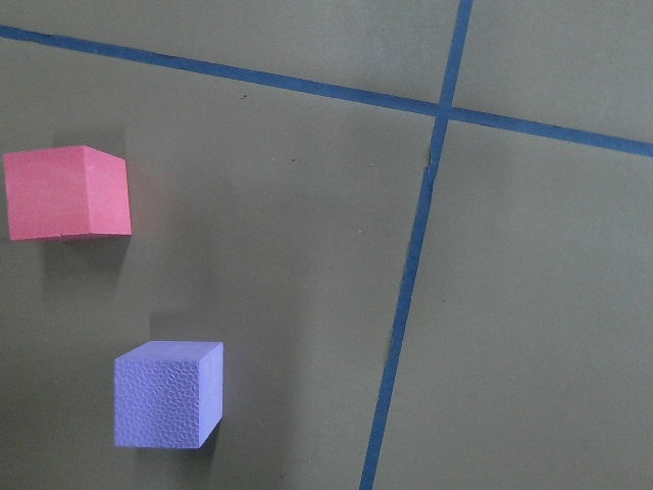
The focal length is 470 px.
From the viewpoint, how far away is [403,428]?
37.4cm

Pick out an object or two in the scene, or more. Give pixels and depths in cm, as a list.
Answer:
- red block (68, 192): 32.9 cm

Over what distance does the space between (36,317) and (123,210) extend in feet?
0.387

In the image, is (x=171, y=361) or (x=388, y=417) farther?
(x=388, y=417)

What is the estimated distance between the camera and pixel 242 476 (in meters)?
0.381

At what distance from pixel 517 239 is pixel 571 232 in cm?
4.2

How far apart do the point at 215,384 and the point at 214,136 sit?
0.197 m

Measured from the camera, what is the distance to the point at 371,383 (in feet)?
1.232

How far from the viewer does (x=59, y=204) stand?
33.0cm

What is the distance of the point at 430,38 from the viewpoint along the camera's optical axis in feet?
1.229

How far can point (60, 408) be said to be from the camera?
15.26 inches

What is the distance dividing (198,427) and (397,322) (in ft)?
0.543

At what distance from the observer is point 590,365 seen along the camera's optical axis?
36.7 cm

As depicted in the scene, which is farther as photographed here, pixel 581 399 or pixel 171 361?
pixel 581 399

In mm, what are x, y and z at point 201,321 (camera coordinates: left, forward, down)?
(103, 383, 63)

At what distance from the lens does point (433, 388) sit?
0.373m

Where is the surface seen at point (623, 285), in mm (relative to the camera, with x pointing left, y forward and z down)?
(-230, 367, 33)
